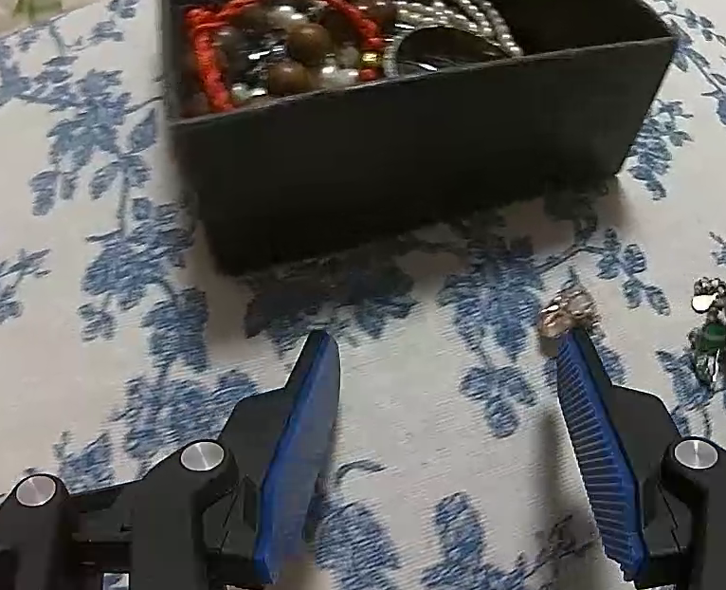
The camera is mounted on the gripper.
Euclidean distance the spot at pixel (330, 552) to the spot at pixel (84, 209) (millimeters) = 122
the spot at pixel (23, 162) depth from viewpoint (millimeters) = 177
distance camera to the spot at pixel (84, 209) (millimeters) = 167
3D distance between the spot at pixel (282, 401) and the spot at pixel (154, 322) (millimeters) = 64
